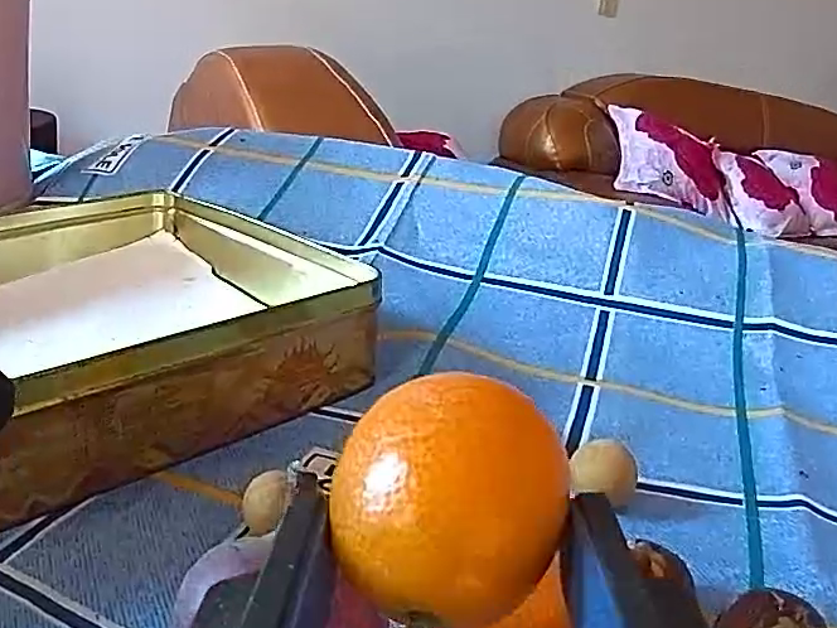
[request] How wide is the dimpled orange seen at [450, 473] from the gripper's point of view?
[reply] approximately 34 mm
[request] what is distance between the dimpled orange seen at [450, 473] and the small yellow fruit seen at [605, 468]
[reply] approximately 186 mm
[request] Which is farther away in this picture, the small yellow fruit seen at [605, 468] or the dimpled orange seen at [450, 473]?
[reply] the small yellow fruit
